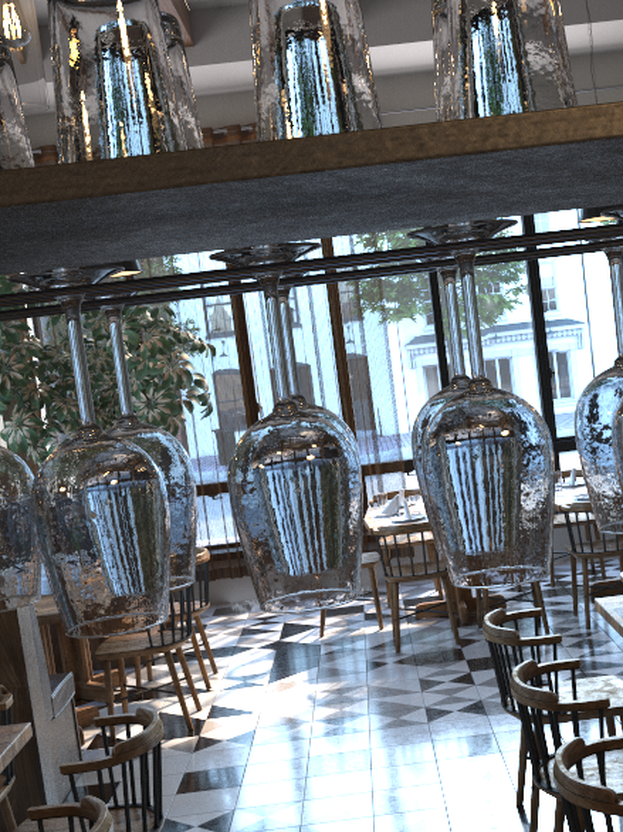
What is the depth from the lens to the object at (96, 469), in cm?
75.9
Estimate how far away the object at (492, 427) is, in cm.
76.8
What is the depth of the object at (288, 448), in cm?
76.4
